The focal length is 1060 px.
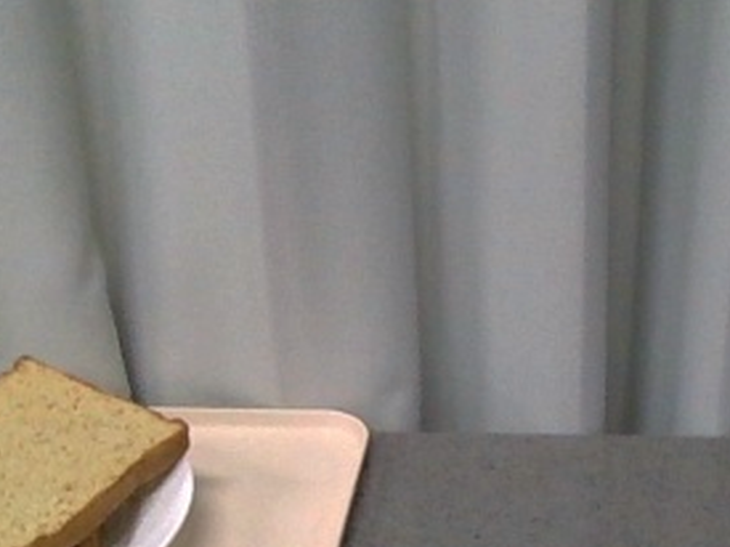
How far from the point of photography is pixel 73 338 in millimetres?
699

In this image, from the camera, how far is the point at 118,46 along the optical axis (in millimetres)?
633

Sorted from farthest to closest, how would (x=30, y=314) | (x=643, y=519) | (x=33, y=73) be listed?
(x=30, y=314) → (x=33, y=73) → (x=643, y=519)

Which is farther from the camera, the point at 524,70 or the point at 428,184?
the point at 428,184

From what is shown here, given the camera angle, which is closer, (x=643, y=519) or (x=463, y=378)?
(x=643, y=519)

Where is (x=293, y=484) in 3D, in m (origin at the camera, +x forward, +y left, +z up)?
(0.643, 0.043, -0.129)

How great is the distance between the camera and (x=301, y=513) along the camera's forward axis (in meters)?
0.613

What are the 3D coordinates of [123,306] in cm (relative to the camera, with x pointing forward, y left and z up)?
(70.3, 15.2, -2.3)

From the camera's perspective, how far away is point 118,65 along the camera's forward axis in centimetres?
63.8

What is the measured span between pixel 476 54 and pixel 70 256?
0.275 m

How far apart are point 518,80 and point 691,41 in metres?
0.101

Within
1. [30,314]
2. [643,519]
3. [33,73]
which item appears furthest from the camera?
[30,314]

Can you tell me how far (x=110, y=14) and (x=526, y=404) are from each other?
0.338 metres

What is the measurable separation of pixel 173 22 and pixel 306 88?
7.7 cm

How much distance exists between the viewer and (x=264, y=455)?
675mm

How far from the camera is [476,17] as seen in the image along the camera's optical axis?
600 millimetres

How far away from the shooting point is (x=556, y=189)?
2.045ft

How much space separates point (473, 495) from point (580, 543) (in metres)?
0.079

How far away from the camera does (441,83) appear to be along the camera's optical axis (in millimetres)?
626

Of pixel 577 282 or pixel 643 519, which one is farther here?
pixel 577 282

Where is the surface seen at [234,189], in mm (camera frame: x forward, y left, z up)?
(643, 74, 47)

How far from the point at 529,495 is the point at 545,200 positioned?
0.176 metres

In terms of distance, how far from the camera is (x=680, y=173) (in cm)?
63.1
